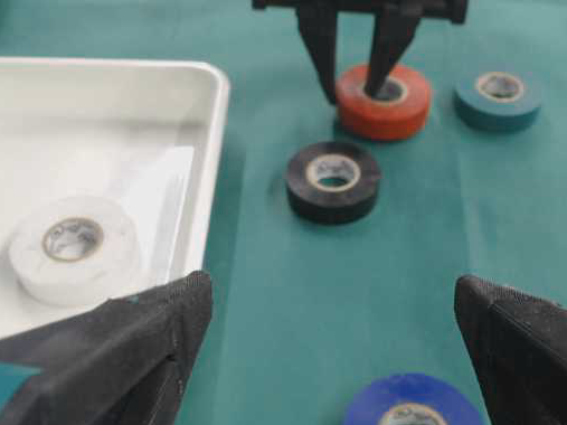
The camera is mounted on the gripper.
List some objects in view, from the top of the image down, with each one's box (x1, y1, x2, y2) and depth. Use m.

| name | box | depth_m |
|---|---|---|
| blue tape roll | [455, 69, 541, 132] | 0.556 |
| black tape roll | [286, 142, 381, 224] | 0.508 |
| white tape roll | [9, 197, 140, 306] | 0.448 |

